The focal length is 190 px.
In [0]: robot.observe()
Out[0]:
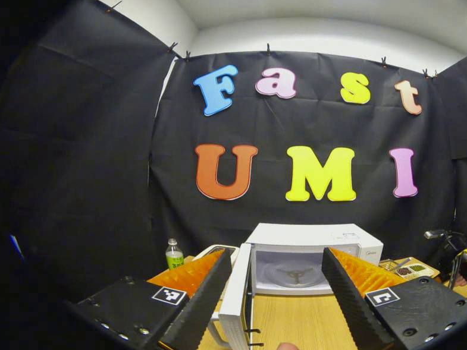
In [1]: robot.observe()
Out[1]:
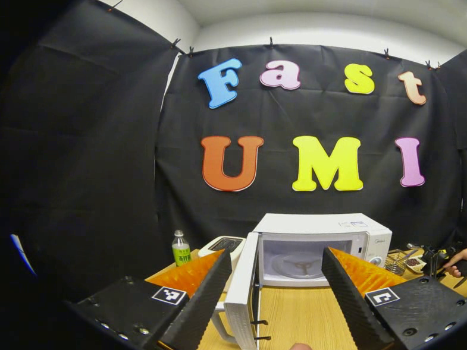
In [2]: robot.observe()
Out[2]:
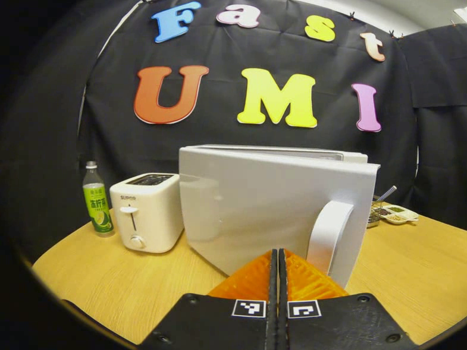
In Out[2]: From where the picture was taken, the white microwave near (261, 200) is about one hundred eighty-three millimetres away.
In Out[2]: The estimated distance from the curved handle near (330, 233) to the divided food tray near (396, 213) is five hundred eighty-eight millimetres.
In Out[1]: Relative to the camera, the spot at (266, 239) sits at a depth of four hundred eighty-eight millimetres.
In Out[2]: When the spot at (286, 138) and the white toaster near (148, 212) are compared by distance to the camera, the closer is the white toaster near (148, 212).
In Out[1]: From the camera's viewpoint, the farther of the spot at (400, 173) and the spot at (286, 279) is the spot at (400, 173).
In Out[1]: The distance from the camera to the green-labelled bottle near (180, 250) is five hundred fifty-nine millimetres.
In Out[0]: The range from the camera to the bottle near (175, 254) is five hundred fifty-four millimetres.
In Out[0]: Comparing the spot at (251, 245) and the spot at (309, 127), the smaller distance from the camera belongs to the spot at (251, 245).
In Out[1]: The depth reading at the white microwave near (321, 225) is five hundred twenty-three millimetres.
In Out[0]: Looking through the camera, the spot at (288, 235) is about five hundred fifty-six millimetres away.
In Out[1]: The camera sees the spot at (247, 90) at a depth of eight hundred ninety-two millimetres.
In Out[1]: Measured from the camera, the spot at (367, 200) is six hundred seventy-nine millimetres away.
